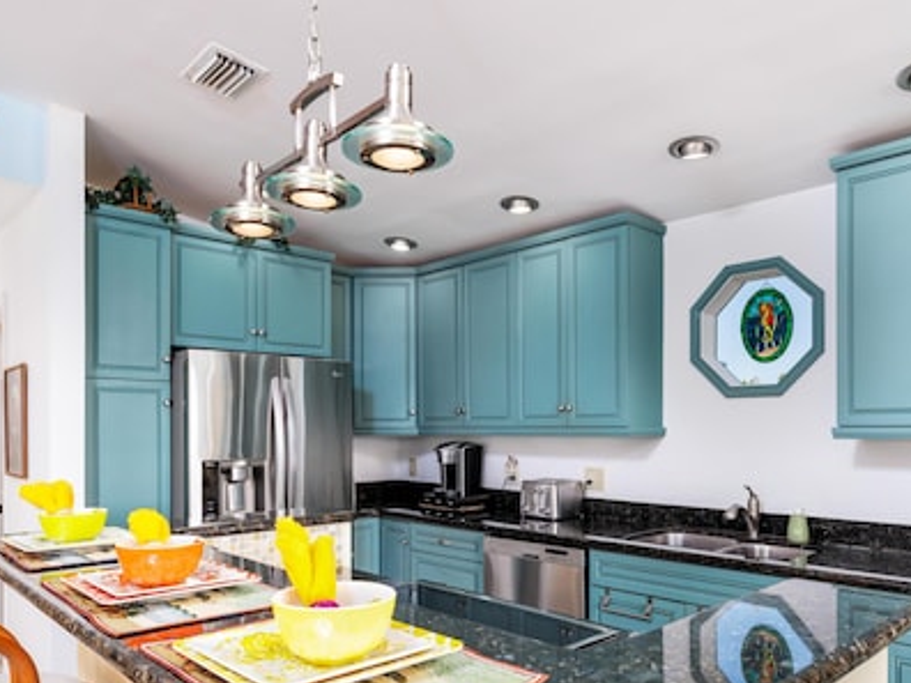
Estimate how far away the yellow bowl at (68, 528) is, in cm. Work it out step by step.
Opposite edges: (39, 527), (106, 520)
Real size ≈ 17.6 cm
Apparent size = √((106 - 39)² + (527 - 520)²) = 67 px
Focal length ≈ 720 px
Depth = focal length × real size / apparent size = 720 × 17.6 / 67 = 189.1 cm
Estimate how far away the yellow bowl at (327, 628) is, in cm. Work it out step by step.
Opposite edges: (272, 614), (394, 614)
Real size ≈ 15.3 cm
Apparent size = 394 - 272 = 122 px
Depth = focal length × real size / apparent size = 720 × 15.3 / 122 = 90.3 cm
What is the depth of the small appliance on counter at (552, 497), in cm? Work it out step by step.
Opposite edges: (519, 496), (584, 496)
Real size ≈ 34.1 cm
Apparent size = 584 - 519 = 65 px
Depth = focal length × real size / apparent size = 720 × 34.1 / 65 = 377.7 cm
